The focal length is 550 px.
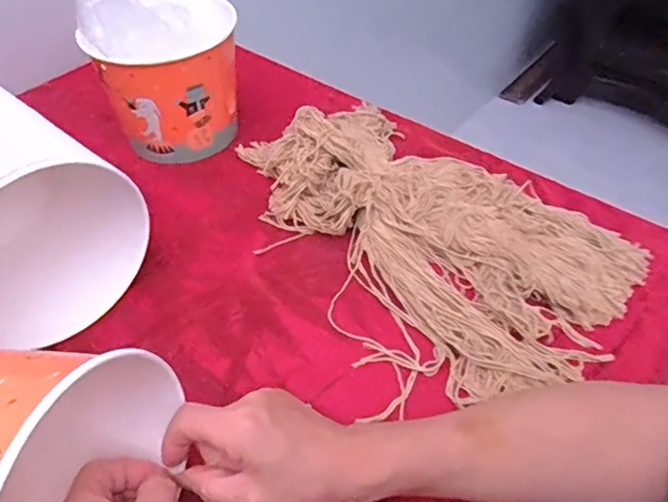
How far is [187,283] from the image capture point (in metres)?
0.503

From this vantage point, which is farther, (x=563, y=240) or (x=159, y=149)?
(x=159, y=149)

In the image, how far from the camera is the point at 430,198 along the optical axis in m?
0.541

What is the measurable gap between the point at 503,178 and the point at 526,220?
0.054 meters

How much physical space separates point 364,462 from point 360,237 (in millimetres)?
234

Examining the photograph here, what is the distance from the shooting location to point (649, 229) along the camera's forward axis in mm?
532

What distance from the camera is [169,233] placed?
0.544 m

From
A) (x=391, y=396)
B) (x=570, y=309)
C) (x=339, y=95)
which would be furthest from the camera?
(x=339, y=95)

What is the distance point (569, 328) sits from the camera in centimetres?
46.4

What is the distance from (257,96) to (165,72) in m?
0.218

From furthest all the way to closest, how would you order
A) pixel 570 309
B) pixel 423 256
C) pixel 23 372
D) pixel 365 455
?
pixel 423 256 → pixel 570 309 → pixel 365 455 → pixel 23 372

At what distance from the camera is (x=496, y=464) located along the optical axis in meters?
0.342

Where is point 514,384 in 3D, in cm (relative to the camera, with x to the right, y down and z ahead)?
(13.8, 10.2, 42.7)

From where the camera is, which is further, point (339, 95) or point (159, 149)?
point (339, 95)

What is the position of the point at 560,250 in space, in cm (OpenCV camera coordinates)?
(20.0, 0.0, 49.5)

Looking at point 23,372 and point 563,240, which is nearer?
point 23,372

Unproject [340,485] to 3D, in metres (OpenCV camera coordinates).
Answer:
(0.004, 0.143, 0.336)

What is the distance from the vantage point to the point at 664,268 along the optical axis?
500mm

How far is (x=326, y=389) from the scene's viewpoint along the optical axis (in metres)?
0.428

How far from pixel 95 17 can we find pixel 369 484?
464mm

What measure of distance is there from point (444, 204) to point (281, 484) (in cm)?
31.2

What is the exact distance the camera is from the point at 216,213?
0.570 m

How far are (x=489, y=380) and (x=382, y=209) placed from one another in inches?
7.45
